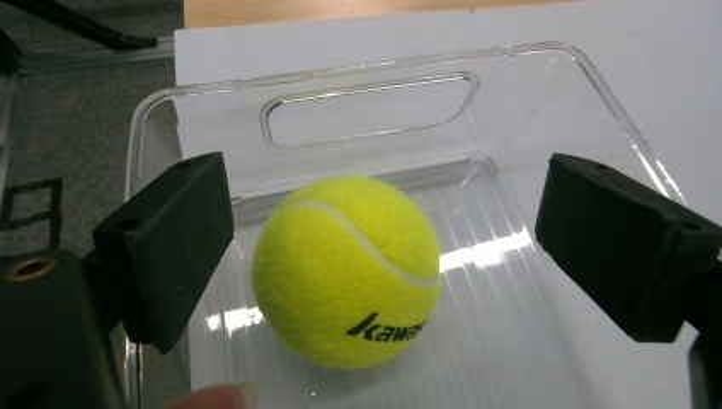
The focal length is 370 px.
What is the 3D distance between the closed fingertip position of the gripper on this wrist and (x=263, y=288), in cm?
4.8

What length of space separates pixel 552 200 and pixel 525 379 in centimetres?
10.2

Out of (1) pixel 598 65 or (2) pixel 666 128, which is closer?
(2) pixel 666 128

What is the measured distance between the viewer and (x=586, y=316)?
0.171m

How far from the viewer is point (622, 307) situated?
7.4 centimetres

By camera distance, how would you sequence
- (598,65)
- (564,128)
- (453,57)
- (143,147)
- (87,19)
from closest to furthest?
(143,147) → (453,57) → (564,128) → (598,65) → (87,19)

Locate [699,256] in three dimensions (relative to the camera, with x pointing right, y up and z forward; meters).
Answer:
(0.059, -0.009, 0.065)

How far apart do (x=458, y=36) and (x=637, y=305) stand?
0.224m

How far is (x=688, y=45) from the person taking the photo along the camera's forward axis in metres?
0.270

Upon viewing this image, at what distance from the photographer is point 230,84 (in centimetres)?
11.8

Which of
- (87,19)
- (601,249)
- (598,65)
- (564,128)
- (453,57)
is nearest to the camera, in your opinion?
(601,249)

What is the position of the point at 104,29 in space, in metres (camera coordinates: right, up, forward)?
(-0.735, 0.502, 1.050)

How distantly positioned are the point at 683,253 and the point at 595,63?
0.782 feet

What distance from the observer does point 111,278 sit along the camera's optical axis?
67 mm

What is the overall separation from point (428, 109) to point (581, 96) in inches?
4.14

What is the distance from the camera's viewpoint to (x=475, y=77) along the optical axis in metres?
0.143

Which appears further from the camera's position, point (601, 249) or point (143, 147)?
point (143, 147)

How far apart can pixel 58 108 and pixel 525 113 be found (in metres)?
1.277

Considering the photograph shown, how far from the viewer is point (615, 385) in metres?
0.158

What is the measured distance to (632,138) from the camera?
0.122m

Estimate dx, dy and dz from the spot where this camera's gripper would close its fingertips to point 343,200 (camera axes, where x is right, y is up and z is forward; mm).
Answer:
(-10, -3, 9)

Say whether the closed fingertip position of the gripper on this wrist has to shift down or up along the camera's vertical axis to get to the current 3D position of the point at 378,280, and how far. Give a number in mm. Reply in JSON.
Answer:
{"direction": "down", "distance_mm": 27}

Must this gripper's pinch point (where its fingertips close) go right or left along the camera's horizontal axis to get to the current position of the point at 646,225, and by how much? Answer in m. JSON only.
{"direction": "right", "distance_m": 0.049}

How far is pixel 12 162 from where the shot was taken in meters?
0.951

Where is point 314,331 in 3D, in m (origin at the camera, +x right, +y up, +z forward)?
(-0.014, -0.038, 0.112)

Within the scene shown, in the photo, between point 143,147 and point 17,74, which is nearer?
point 143,147

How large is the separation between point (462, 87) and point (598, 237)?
0.170 metres
